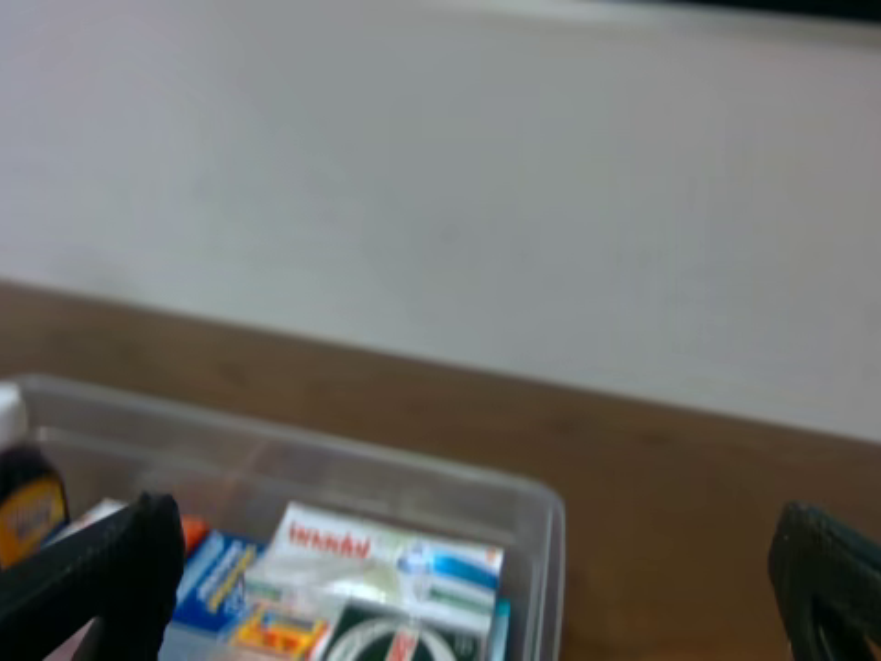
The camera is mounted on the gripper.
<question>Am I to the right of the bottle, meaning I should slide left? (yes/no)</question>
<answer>yes</answer>
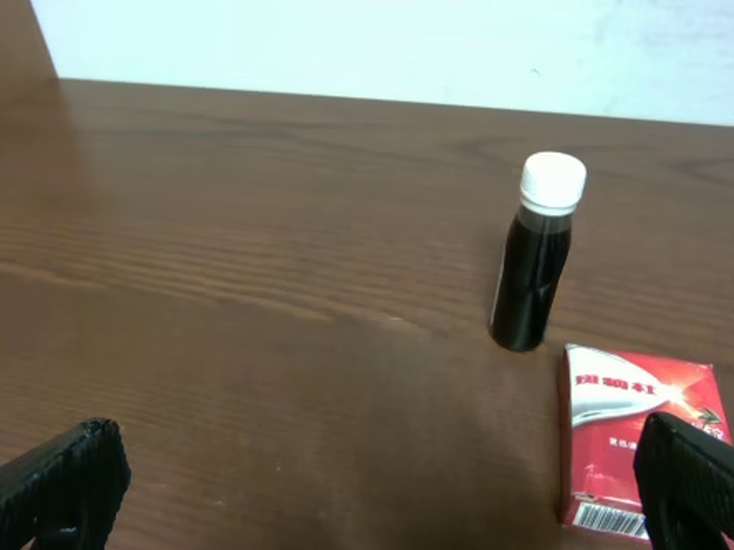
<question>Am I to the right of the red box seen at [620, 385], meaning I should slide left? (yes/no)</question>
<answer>no</answer>
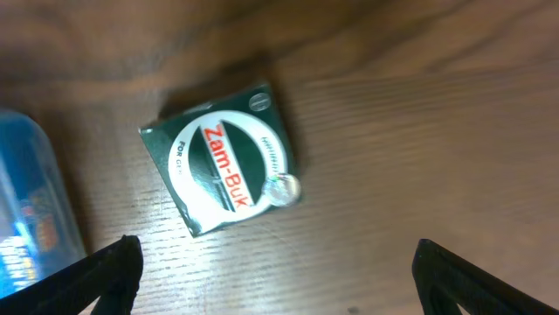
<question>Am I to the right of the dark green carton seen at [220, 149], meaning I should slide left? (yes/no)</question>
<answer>yes</answer>
